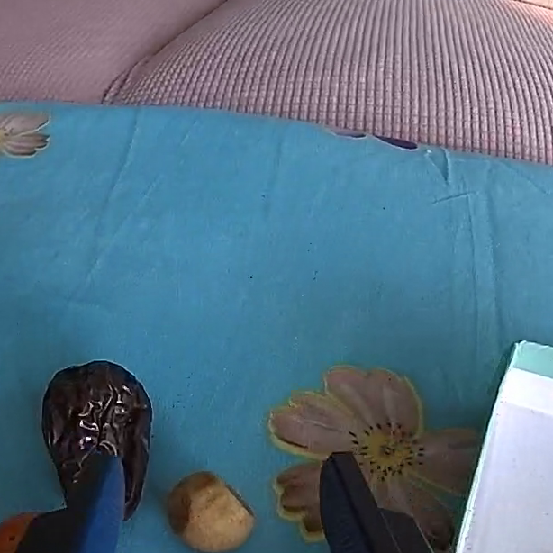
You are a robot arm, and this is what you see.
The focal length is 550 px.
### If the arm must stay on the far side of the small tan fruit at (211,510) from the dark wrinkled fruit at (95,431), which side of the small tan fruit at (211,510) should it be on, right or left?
Right

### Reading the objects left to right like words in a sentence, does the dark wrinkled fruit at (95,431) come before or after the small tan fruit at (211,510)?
Before

